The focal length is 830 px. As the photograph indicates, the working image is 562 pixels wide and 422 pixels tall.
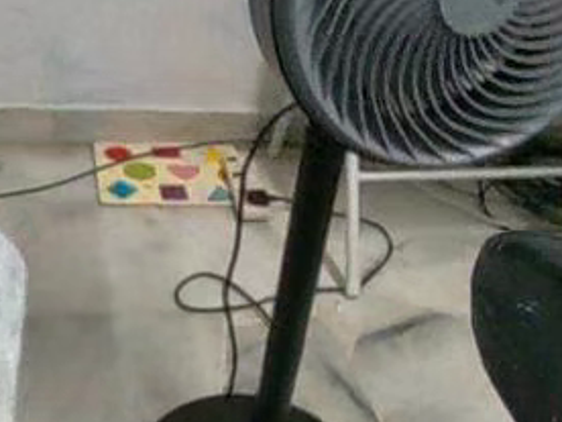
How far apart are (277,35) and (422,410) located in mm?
742

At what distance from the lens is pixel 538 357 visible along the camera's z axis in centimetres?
9.4

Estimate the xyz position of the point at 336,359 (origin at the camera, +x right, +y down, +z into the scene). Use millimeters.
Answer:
(74, 207, 1181)

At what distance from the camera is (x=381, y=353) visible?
1206mm

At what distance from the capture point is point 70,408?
1035 mm

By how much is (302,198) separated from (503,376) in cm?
63.6

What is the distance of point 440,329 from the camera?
1.27 meters

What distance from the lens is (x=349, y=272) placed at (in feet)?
4.28

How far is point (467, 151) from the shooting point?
592 millimetres

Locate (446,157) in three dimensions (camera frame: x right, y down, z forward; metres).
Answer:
(0.111, -0.036, 0.589)

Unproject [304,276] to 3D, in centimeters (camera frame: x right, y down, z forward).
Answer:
(1.9, 6.1, 78.6)

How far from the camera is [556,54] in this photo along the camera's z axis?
1.897 ft

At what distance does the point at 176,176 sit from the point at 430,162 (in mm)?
936

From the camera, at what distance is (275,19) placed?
0.51 meters

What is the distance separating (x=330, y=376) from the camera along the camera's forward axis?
1.15 meters

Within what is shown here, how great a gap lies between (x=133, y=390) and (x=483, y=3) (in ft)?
2.38
